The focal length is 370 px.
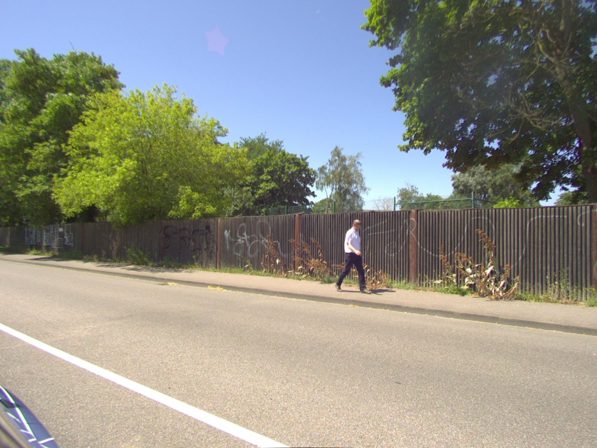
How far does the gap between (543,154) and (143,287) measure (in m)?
15.4

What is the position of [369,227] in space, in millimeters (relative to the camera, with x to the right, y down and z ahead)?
(2069, 102, 10784)

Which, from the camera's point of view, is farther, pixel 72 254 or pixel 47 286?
pixel 72 254

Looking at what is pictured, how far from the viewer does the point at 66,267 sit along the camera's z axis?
1784 centimetres

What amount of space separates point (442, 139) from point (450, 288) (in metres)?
8.35

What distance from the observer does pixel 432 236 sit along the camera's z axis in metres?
9.67

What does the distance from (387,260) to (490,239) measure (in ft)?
9.28

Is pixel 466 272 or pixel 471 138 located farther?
pixel 471 138

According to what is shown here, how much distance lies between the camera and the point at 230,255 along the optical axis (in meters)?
14.4

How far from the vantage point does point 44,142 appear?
73.1 ft

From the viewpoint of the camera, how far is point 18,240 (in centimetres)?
3083

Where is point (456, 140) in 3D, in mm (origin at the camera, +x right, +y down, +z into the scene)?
(6840, -3497, 15818)

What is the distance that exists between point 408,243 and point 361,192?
227 ft

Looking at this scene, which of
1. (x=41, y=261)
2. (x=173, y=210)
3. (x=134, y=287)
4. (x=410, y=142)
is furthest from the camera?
(x=41, y=261)

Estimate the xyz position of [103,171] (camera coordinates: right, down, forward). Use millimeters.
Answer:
(-8113, -2143, 15817)

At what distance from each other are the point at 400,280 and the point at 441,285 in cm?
116

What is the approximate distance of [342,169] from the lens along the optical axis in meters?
78.0

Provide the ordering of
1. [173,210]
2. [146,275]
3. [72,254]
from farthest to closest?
[72,254] → [173,210] → [146,275]

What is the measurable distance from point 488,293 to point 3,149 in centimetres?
2436

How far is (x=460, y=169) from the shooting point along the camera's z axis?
16.9 metres

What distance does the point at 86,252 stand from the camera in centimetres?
2183

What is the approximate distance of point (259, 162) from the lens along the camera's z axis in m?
65.8

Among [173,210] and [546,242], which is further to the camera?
[173,210]
